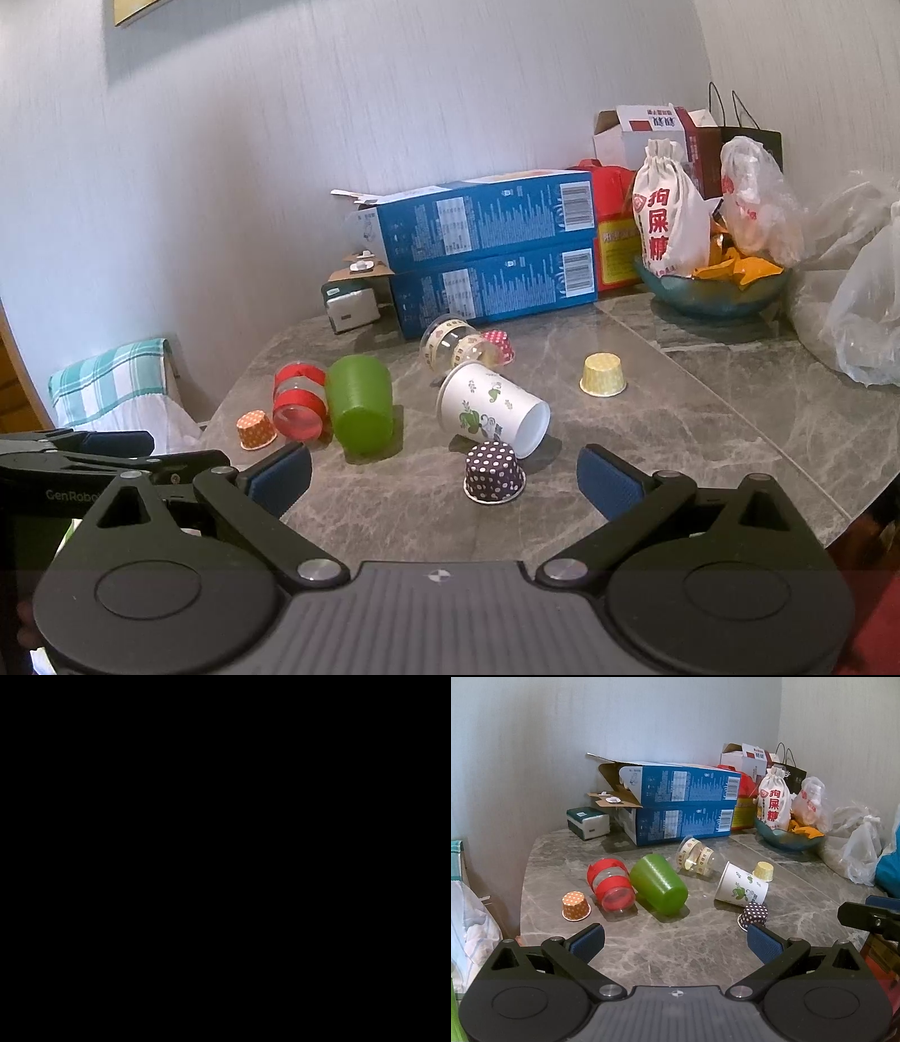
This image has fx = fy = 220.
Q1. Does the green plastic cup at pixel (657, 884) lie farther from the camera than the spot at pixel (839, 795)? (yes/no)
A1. No

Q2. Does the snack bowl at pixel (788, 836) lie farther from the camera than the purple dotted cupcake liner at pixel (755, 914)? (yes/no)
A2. Yes

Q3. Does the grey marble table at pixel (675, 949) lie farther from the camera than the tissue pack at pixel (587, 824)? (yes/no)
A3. No

